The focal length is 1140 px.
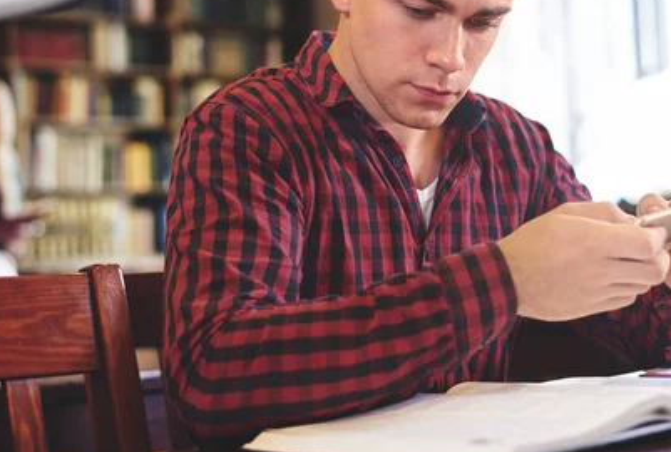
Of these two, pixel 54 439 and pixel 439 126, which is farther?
pixel 54 439

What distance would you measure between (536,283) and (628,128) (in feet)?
15.0

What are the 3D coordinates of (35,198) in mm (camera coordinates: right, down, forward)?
(-1533, -142, 5896)

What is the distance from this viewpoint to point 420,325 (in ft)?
3.06

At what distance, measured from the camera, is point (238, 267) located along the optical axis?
41.2 inches

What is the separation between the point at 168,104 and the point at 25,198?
3.03ft

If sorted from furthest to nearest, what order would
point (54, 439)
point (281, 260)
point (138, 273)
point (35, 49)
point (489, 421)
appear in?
point (35, 49), point (54, 439), point (138, 273), point (281, 260), point (489, 421)

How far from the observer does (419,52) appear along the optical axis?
4.10 ft

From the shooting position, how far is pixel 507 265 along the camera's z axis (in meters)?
0.94

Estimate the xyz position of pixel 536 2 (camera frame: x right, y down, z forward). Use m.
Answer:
(1.01, -1.12, 5.67)

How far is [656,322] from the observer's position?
131 cm

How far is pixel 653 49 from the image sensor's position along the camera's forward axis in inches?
206

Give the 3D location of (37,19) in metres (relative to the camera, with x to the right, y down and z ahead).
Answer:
(-1.54, -1.07, 5.91)

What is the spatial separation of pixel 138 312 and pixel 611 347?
0.63 meters

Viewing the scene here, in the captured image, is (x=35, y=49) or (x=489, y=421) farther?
(x=35, y=49)

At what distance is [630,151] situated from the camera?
5278 millimetres

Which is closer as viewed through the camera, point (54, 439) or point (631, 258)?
point (631, 258)

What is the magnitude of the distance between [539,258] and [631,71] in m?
4.68

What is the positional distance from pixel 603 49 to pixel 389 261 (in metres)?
4.47

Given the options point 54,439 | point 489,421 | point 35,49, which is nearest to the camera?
point 489,421

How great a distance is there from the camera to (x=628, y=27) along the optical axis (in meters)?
5.37

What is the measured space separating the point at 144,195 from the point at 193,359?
530 centimetres

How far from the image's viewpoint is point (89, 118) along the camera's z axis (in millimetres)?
6000
